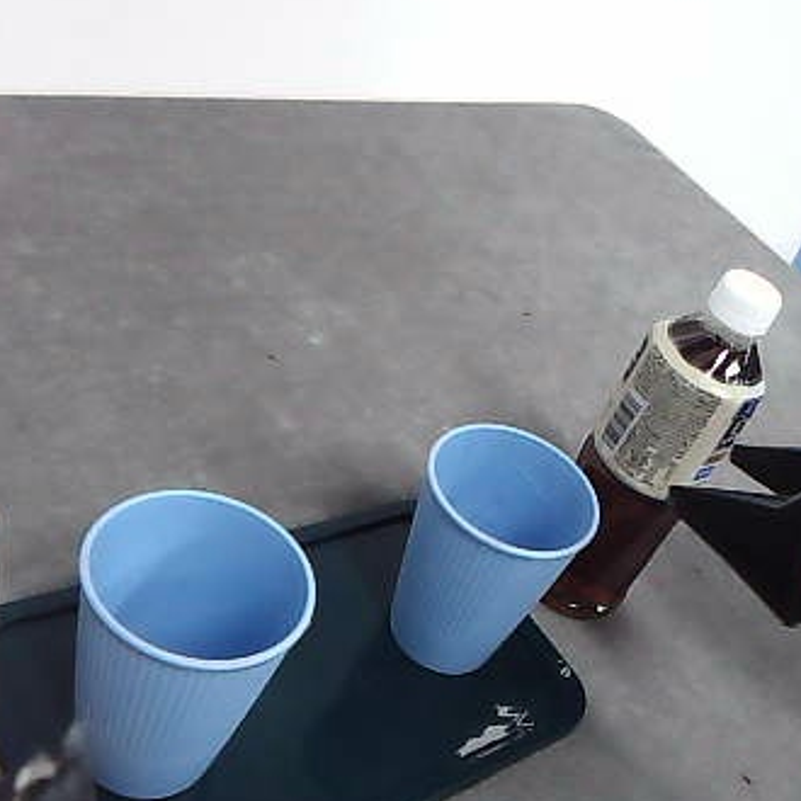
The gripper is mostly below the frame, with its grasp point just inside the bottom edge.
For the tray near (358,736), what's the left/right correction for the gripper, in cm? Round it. 6 centimetres left, more or less.
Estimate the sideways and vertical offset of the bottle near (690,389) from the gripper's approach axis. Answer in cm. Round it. It's 9 centimetres right and 5 centimetres down in the gripper's frame.
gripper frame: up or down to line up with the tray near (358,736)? In the end effector's frame, the vertical direction toward the tray near (358,736) is down.
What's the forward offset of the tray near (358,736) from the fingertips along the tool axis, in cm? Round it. Roughly 33 centimetres ahead of the tips.
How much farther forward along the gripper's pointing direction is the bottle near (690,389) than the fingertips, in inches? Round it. Roughly 15 inches.
